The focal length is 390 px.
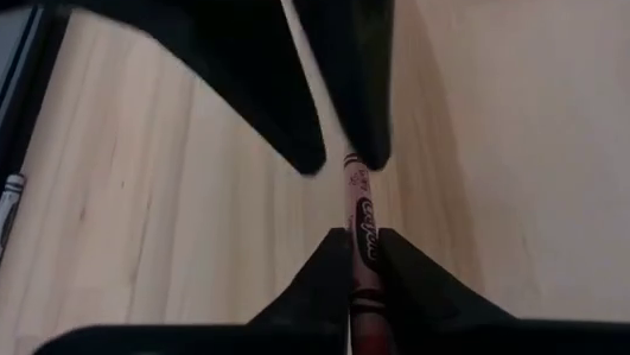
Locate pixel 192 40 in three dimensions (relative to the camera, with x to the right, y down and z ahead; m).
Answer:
(-0.028, -0.032, 0.091)

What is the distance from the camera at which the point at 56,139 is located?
263 mm

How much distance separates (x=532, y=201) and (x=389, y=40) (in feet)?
0.317

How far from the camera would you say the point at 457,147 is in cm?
16.8

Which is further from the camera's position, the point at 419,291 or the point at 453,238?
the point at 453,238

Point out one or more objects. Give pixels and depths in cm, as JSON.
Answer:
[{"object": "red crayon", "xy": [362, 259], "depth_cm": 9.2}]

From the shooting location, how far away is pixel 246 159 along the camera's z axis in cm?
20.4

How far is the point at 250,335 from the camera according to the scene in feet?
0.113

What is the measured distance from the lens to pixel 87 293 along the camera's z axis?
7.98 inches

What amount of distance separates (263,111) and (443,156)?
3.84 inches

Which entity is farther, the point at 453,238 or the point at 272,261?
the point at 272,261

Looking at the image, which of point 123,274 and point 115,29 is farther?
point 115,29

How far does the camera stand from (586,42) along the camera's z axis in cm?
16.7

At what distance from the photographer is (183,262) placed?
19.1 centimetres

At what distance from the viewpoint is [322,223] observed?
175 mm

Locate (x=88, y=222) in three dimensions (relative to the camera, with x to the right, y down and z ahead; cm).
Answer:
(-12.9, 2.6, 22.3)

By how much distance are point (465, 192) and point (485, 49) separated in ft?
0.247

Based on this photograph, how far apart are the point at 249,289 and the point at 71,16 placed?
0.290m
